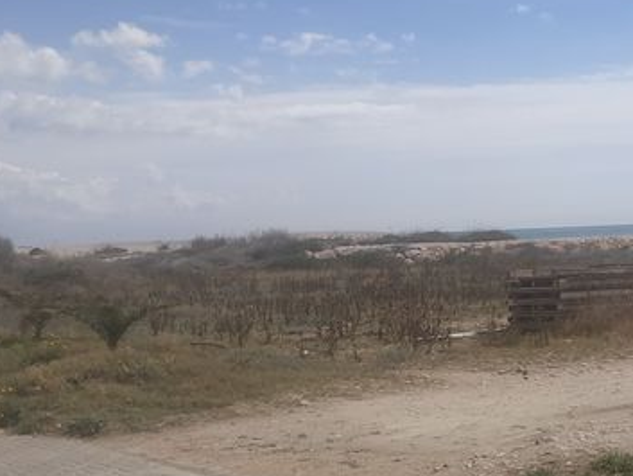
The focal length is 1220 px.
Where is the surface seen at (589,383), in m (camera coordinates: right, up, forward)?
(3.61, -1.93, 15.84)

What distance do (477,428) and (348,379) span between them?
14.0 feet

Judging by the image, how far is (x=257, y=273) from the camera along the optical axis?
51273 millimetres

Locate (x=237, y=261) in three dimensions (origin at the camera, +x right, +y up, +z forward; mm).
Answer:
(-4047, -1275, 65015)

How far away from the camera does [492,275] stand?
40.1 metres

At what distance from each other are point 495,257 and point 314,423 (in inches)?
1780

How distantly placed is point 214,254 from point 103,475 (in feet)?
194

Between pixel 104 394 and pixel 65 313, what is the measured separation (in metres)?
5.96

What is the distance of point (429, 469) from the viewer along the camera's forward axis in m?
10.2

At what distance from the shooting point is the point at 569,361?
18432mm

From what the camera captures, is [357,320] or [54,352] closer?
[54,352]

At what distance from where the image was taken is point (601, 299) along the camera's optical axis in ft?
72.6

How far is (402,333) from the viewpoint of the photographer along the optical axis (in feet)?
70.8

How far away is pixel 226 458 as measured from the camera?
37.2ft

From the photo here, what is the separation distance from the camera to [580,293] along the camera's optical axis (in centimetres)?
2184

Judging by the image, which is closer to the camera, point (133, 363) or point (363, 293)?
point (133, 363)

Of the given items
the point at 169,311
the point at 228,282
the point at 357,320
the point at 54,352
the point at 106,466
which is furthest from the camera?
the point at 228,282

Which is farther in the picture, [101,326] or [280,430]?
[101,326]

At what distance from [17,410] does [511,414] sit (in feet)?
18.4

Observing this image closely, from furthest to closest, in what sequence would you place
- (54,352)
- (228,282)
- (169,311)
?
(228,282), (169,311), (54,352)

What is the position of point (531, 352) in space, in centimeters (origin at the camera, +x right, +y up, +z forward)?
(346, -185, 1938)

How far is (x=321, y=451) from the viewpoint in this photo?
11.5m

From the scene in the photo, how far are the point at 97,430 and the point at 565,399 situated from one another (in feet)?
17.7
